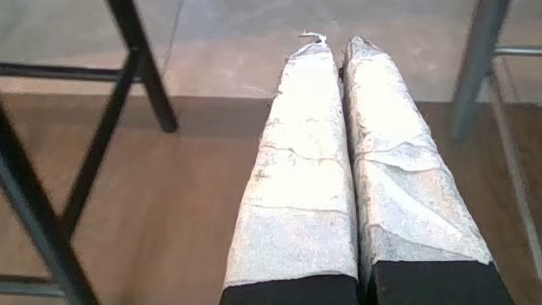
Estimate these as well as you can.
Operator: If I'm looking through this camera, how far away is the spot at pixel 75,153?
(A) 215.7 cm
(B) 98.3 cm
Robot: (B)
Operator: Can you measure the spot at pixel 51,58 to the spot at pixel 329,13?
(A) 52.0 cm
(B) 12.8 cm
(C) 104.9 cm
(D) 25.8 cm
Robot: (A)
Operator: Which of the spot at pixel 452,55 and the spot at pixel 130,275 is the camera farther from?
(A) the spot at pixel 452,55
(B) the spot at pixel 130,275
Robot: (A)
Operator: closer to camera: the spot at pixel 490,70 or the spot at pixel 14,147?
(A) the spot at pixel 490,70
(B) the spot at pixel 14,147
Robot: (B)
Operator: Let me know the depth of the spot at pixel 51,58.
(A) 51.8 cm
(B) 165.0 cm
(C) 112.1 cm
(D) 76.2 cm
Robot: (C)
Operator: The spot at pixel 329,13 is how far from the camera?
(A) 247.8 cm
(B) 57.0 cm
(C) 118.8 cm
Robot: (C)
